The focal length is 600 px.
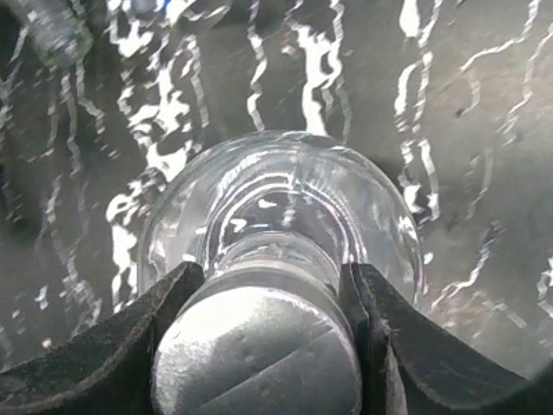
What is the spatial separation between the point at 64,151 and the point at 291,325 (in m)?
0.369

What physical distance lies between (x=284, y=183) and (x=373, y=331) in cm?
7.4

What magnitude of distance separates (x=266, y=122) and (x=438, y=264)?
0.131m

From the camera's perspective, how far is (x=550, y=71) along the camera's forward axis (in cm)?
29.5

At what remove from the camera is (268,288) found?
0.094 metres

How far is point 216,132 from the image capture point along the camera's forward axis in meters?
0.374

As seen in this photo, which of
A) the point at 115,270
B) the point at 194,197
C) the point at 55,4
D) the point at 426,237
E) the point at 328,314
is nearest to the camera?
the point at 328,314

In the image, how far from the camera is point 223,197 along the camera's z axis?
17.0 cm

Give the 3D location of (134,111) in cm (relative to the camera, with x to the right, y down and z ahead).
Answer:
(-9.2, -6.3, 39.7)

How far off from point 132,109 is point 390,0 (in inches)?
7.10

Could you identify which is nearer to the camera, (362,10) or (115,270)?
(362,10)

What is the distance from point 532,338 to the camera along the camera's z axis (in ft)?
1.024

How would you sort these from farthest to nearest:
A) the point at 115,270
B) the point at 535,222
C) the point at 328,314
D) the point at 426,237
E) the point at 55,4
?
the point at 115,270
the point at 55,4
the point at 426,237
the point at 535,222
the point at 328,314

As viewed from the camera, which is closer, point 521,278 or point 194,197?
point 194,197

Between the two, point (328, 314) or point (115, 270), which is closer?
point (328, 314)

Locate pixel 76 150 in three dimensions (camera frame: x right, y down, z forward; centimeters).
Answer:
(-13.7, -4.0, 42.0)

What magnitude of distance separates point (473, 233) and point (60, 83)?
0.958 feet

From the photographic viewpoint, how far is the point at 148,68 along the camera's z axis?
38.9cm

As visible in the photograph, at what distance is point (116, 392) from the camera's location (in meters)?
0.080

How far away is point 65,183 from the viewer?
1.400ft

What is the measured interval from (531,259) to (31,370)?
11.02 inches

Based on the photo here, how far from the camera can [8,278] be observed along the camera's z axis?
0.458 metres

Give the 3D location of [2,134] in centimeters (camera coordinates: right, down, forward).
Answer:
(-20.0, -5.3, 44.5)
